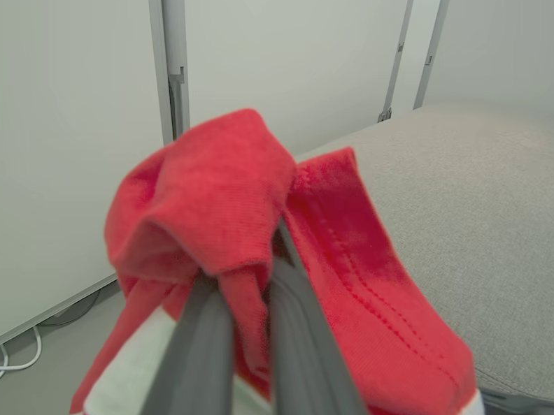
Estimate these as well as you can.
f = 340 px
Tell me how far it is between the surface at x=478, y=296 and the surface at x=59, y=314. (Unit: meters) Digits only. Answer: 0.810
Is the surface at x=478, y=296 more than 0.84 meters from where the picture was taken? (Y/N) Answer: N
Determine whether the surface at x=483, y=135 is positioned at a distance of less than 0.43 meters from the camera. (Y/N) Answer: N
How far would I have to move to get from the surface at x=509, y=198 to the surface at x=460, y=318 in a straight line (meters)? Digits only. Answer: 0.290
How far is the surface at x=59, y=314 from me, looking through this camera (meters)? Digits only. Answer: 0.743
